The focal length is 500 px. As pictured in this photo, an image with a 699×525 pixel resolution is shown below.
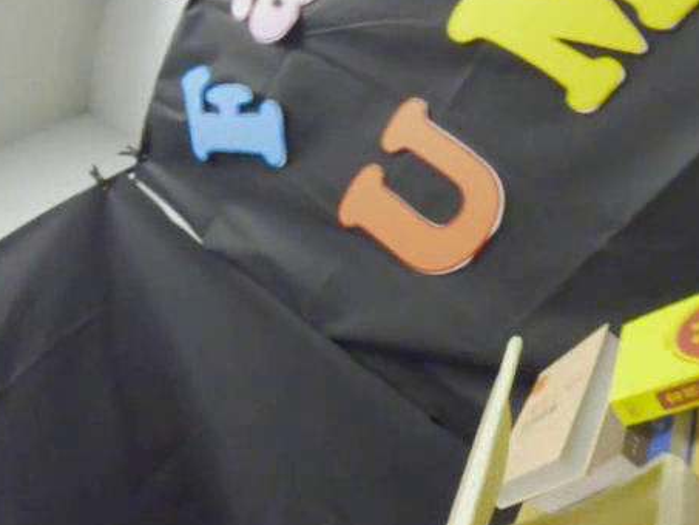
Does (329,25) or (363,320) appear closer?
(329,25)

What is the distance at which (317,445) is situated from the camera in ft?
3.185

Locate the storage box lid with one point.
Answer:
(474, 502)

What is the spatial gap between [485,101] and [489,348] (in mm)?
554

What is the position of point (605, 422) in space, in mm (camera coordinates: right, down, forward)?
(277, 191, 460)

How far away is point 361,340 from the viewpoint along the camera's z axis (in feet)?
3.634

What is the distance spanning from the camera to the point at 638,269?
0.734 m

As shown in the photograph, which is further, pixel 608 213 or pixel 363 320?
pixel 363 320

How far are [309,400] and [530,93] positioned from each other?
0.816 meters

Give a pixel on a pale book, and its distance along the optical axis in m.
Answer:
(560,413), 0.550 m

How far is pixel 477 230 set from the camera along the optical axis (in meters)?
0.894

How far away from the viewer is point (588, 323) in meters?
0.825

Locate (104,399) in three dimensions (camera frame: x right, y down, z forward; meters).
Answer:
(-0.547, 0.298, 0.949)

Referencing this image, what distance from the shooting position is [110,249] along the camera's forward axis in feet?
3.917

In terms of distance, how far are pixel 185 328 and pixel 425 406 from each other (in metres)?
0.589

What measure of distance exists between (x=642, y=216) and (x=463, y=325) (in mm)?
440

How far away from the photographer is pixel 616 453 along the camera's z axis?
43.2cm

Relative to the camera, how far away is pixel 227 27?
1.028m

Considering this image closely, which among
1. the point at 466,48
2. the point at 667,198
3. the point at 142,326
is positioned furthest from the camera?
the point at 142,326
